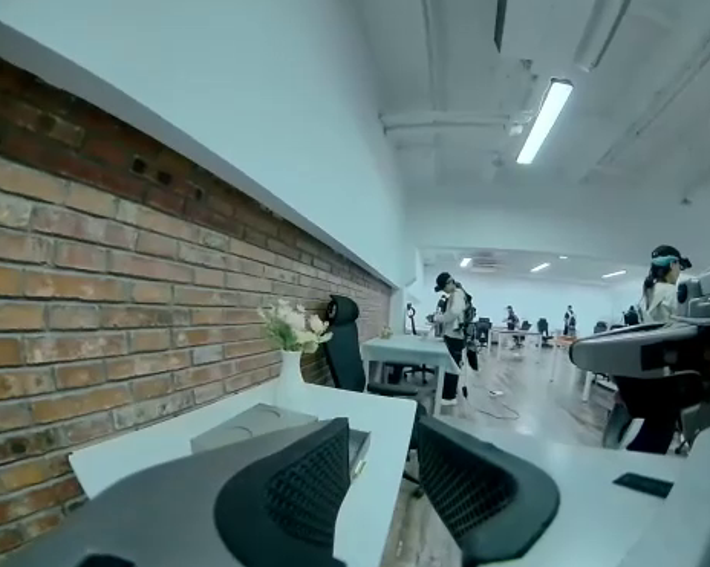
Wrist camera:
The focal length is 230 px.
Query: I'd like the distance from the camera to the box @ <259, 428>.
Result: Around 0.44 meters.
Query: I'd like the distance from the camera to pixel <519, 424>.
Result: Around 1.63 meters.
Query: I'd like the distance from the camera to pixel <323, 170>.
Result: Around 1.00 meters.
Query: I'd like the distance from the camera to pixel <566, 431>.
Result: Around 1.32 meters.
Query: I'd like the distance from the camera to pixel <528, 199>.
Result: Around 2.77 meters.
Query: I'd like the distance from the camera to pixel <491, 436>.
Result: Around 1.41 meters.
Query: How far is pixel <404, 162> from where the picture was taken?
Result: Around 2.82 meters.
